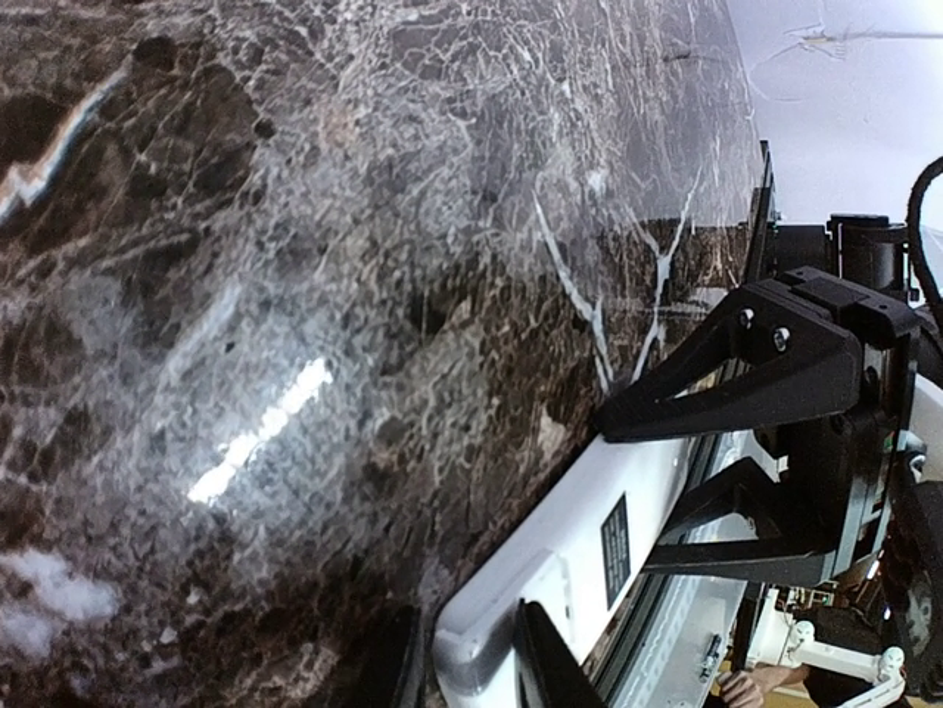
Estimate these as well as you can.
Q1. How much approach distance remains between the fingertips and the black label at (616, 522)?
A1. approx. 0.039 meters

Q2. For alignment with the black label at (616, 522), would you move the gripper left or right?
A2. right

